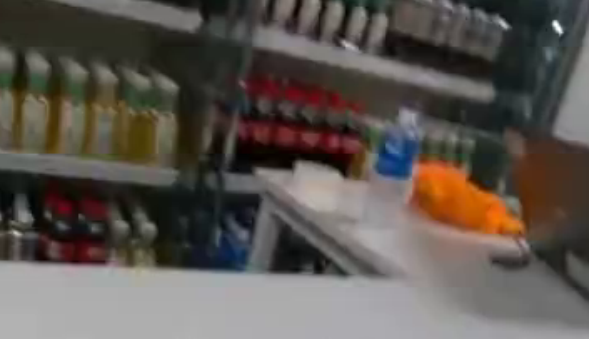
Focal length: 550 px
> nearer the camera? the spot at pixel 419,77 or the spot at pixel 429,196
The spot at pixel 429,196
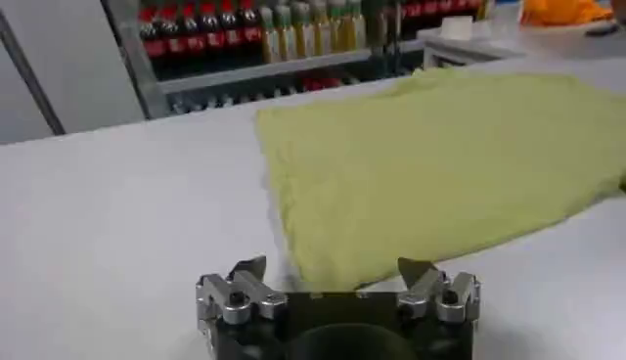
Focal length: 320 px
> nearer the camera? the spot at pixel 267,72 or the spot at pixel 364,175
The spot at pixel 364,175
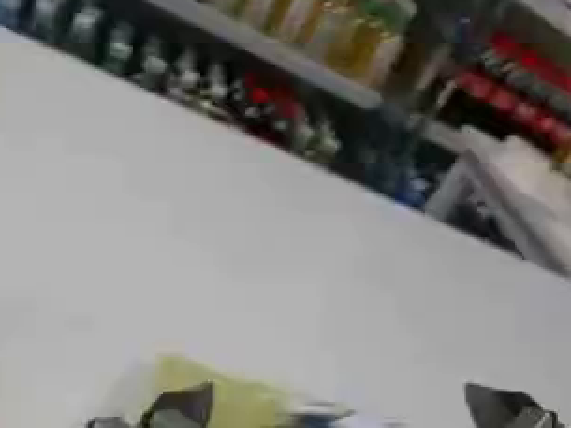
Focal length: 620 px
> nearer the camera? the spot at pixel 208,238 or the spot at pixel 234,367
The spot at pixel 234,367
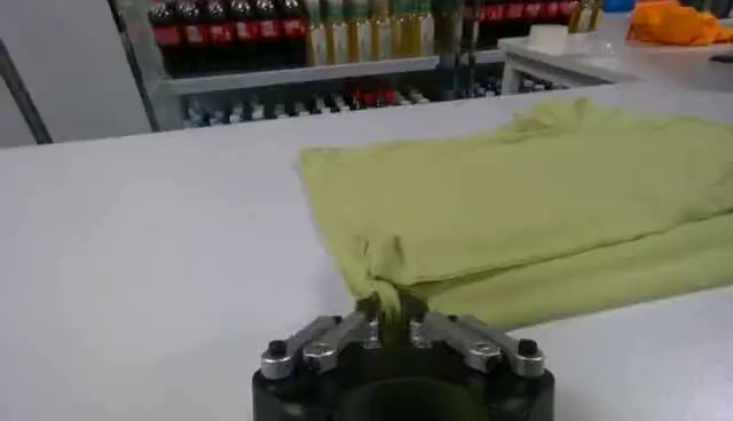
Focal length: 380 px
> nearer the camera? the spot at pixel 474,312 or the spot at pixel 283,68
The spot at pixel 474,312
